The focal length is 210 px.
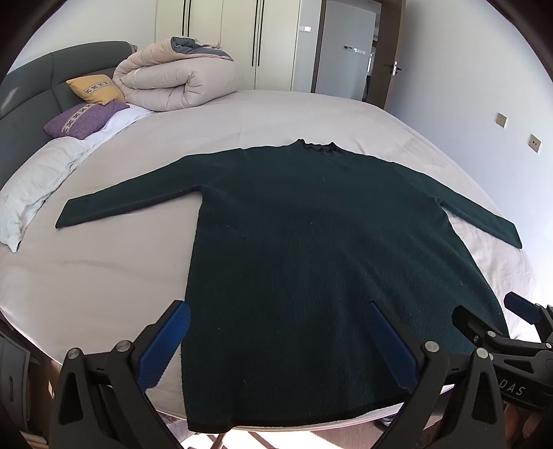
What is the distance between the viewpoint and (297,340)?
218 millimetres

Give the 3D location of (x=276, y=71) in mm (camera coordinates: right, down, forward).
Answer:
(13, -1941, 1902)

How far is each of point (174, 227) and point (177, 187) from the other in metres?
0.117

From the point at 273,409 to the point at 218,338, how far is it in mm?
98

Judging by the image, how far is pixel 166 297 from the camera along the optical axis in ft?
0.750

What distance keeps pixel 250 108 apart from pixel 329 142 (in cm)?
50.1

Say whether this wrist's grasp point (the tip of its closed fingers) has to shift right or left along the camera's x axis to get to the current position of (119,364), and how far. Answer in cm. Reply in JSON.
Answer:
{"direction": "left", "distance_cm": 5.9}

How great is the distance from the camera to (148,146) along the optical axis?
564 mm

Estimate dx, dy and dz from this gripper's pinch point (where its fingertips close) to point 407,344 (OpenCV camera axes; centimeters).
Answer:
(5.5, 0.9, -6.5)

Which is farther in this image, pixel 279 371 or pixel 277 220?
pixel 277 220

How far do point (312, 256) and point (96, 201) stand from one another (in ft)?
1.571

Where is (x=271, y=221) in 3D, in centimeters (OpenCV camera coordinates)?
(-0.7, -2.7, 34.1)

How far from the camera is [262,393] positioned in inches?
6.73

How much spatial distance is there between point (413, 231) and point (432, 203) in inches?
6.63

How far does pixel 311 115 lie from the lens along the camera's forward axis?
0.828 meters

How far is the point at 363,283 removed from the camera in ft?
0.906

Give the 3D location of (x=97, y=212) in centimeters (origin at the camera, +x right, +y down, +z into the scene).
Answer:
(-36.7, -5.1, 31.7)

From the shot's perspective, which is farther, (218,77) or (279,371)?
(218,77)

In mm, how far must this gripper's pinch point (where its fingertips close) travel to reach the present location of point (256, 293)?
126

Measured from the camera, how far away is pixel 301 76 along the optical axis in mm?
2063

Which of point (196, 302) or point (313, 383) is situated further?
point (196, 302)

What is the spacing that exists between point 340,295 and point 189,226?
0.804 ft

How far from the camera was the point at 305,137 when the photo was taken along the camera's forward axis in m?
0.613

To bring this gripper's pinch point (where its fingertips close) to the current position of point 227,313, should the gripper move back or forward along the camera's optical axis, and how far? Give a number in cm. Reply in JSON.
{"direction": "forward", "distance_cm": 9.7}

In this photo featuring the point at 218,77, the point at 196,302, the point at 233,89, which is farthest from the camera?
the point at 233,89

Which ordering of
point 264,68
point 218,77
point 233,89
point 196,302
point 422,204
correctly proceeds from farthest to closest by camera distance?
point 264,68 → point 233,89 → point 218,77 → point 422,204 → point 196,302

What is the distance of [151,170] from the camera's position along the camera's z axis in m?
0.444
